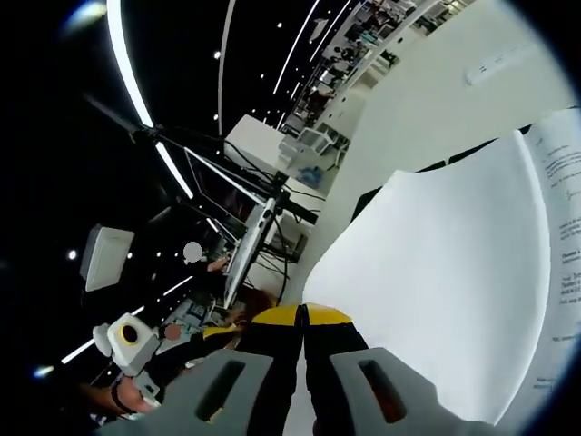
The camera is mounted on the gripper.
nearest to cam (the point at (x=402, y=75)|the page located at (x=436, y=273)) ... The page located at (x=436, y=273).
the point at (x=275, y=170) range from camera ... 418cm.
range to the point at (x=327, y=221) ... 43cm.
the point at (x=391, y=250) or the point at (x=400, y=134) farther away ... The point at (x=400, y=134).
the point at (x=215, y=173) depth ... 39cm.
